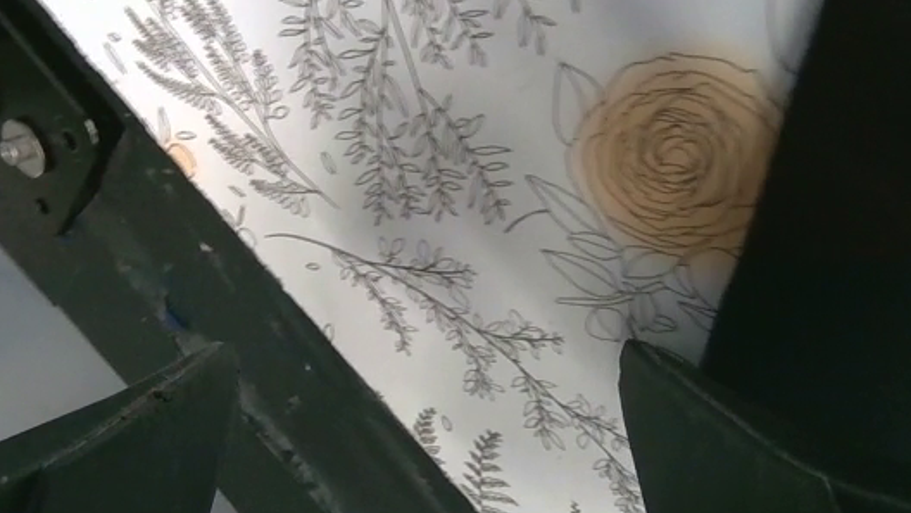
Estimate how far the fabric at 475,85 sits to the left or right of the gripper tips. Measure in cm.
Right 0.9 centimeters.
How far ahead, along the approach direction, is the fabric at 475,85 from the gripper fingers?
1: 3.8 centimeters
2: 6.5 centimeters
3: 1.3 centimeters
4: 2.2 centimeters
1: 3.8 centimeters
